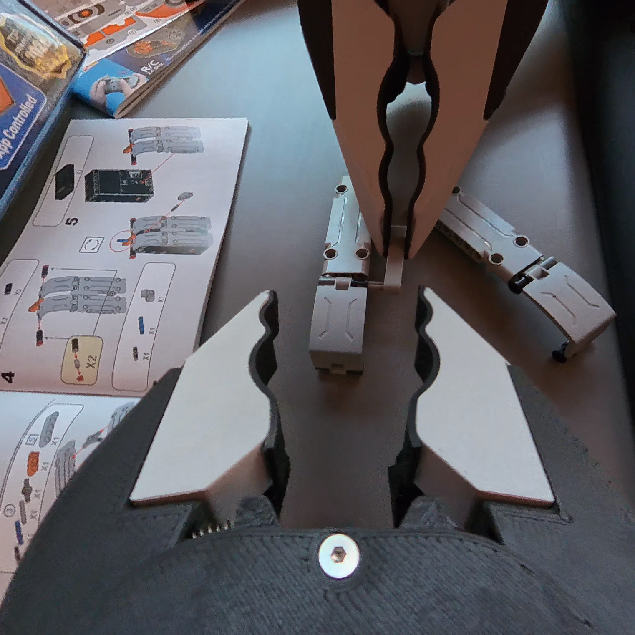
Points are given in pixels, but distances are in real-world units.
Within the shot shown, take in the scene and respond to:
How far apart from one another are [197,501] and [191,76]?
289 mm

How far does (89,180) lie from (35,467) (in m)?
0.170

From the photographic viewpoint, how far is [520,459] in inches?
2.48

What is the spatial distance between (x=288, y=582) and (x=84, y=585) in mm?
32

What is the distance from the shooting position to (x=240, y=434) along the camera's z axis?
0.075m

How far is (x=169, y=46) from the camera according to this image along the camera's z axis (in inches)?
10.41

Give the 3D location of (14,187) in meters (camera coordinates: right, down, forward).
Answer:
(-0.160, -0.069, 0.200)

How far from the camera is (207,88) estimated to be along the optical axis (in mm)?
249

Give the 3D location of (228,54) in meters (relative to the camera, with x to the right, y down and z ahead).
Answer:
(-0.062, -0.192, 0.258)

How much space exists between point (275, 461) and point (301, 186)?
0.174 metres

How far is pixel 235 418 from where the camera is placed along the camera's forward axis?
79 millimetres

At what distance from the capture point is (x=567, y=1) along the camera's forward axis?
22.6 cm

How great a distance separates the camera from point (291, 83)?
0.240 m

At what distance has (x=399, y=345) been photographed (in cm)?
16.9

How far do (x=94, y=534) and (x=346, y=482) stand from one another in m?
0.112

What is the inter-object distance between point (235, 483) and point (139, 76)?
0.294 m

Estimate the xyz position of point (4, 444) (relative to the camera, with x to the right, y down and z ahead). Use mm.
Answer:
(-138, 58, 165)

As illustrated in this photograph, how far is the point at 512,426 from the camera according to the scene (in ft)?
0.230
